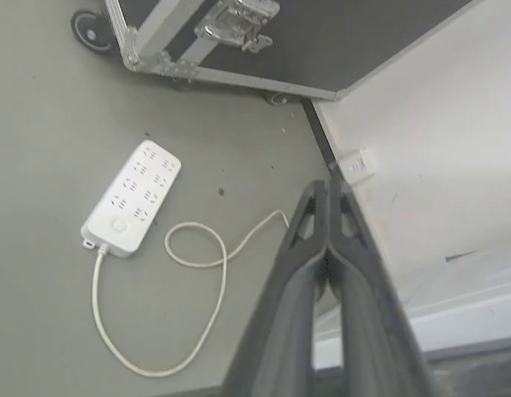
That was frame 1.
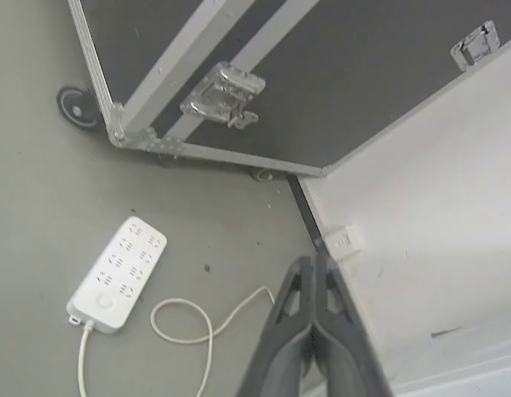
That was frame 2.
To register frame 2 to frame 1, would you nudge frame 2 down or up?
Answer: up
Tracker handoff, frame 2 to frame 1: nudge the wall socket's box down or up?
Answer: up
